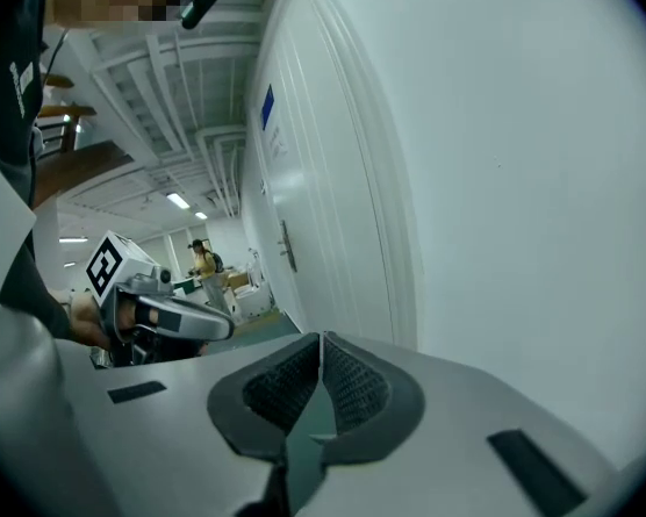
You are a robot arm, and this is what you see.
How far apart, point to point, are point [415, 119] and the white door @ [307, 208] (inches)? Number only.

22.7

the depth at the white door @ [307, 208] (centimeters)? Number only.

76.3

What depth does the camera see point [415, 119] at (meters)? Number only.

0.239

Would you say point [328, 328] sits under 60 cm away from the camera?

No.

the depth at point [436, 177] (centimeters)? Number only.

25.4

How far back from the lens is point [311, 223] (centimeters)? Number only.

76.9

